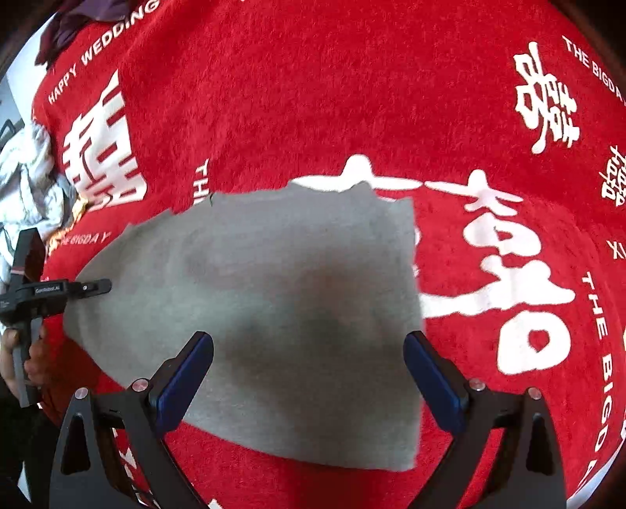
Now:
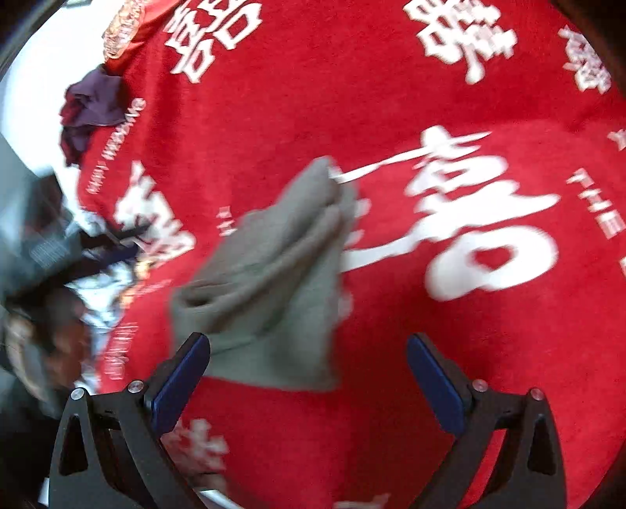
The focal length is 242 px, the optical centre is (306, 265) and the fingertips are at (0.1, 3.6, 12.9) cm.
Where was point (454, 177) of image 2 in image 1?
[504, 240]
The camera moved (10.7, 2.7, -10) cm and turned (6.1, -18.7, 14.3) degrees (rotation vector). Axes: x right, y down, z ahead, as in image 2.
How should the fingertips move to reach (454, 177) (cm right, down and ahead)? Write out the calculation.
Match in image 1: (504, 240)
Lens distortion: too large to triangulate
Depth by eye ≈ 23.4 cm
Right of the camera ≈ 17.6 cm
Down from the camera ≈ -10.4 cm
From the fingertips = (right, down, depth) - fingertips = (17.6, -10.4, 23.4) - (0.1, 3.6, 12.9) = (17.5, -14.0, 10.5) cm
Is that point where the fingertips would close? no
